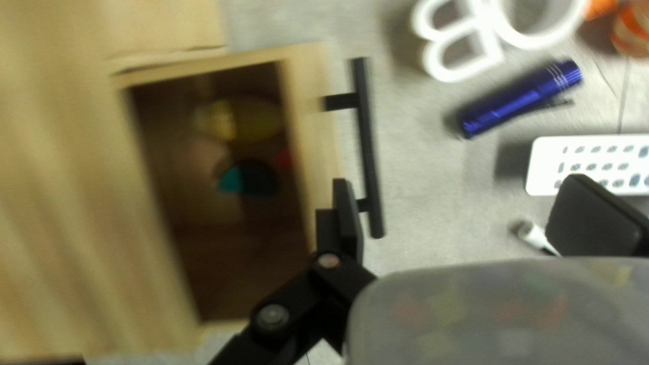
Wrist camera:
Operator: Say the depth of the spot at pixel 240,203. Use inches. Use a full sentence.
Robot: Measured from the camera, the spot at pixel 240,203 is 13.7 inches away.
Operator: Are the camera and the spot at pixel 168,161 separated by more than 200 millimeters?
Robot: Yes.
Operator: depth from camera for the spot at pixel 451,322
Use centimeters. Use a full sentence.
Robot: The range from the camera to the spot at pixel 451,322 is 7.0 centimeters.
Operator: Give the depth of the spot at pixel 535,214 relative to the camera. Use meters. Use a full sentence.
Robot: Along the camera's viewing axis, the spot at pixel 535,214 is 0.340 meters out.
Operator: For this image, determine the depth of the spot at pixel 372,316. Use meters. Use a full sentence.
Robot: The spot at pixel 372,316 has a depth from the camera of 0.073 meters.
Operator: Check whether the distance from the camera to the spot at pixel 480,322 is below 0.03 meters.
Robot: No.
